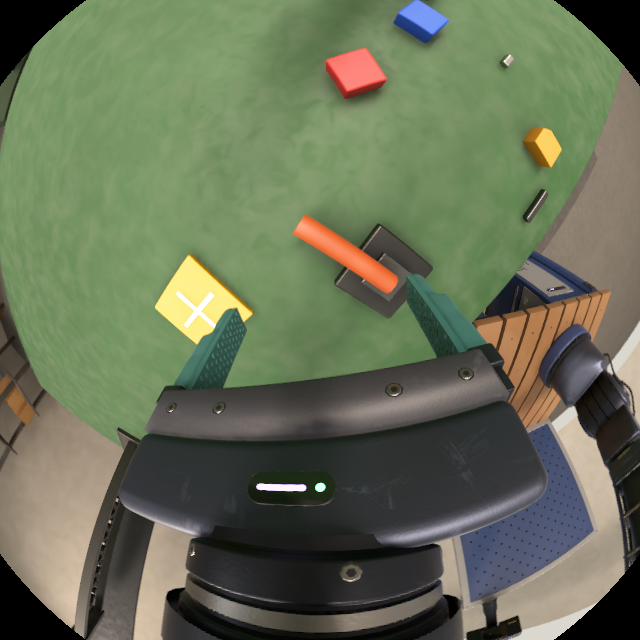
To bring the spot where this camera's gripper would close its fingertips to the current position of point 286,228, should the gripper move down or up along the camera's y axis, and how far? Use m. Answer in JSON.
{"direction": "up", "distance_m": 0.105}

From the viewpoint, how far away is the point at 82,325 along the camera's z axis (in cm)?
37.6

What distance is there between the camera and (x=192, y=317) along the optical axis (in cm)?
34.4

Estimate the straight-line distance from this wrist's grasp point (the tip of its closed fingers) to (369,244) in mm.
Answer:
162

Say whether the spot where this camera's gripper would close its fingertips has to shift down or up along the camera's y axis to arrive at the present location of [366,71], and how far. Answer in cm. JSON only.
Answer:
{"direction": "up", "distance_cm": 25.1}

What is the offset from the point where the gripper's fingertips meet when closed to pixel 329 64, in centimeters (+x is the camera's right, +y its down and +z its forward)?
(0.9, -25.8, -0.5)

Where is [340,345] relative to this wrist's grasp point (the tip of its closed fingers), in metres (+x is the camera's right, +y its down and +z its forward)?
(0.032, 0.051, 0.232)

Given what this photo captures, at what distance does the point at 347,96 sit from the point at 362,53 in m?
0.06

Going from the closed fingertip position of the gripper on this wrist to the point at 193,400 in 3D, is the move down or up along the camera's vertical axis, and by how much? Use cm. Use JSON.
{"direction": "down", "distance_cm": 3.7}

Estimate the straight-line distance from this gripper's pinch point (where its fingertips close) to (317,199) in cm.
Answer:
17.4

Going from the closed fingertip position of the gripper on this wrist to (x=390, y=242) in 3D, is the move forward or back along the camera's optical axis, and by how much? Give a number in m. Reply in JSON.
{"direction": "forward", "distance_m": 0.124}

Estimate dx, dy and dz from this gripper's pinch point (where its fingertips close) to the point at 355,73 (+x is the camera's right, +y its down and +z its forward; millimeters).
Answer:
(36, -248, 0)

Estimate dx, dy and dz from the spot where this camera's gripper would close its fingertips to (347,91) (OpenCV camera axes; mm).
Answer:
(28, -228, 15)

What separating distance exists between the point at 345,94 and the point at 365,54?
0.06 meters

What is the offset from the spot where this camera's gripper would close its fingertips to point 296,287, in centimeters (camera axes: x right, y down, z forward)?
(-3.3, -3.5, 17.7)

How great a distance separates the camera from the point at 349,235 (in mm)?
287

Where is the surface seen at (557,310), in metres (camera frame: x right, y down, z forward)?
(0.536, -0.021, 0.348)

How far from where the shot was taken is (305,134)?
218mm

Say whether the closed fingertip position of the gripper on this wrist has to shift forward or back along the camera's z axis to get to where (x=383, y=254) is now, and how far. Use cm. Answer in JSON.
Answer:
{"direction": "forward", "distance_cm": 12.6}

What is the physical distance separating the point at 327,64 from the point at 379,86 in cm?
6.4
